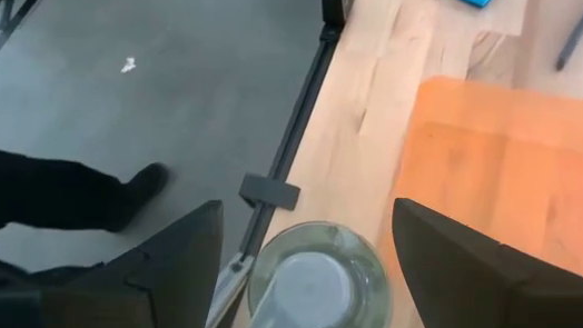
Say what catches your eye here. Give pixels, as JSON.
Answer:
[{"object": "corner bottle", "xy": [313, 284]}]

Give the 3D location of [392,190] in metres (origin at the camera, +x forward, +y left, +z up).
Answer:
(0.367, -0.100, -0.026)

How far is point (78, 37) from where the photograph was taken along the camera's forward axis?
173.8 cm

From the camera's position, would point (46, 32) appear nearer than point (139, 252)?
No

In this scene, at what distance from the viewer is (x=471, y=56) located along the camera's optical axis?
1.348 ft

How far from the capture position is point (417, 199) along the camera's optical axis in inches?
14.18

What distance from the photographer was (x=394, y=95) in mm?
406

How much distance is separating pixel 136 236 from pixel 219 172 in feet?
1.26

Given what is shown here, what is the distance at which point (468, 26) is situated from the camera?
1.397 feet

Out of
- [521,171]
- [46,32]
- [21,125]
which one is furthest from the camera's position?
[46,32]

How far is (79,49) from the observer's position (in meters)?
1.70

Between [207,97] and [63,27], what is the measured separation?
0.97m

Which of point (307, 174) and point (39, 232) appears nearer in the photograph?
point (307, 174)

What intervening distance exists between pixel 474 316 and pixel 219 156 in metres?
1.35

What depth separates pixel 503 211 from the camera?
13.62 inches

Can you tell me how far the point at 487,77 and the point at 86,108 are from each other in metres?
1.64

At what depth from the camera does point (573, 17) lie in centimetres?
41.1

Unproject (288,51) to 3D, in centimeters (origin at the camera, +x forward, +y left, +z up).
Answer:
(152.0, 1.3, 47.9)
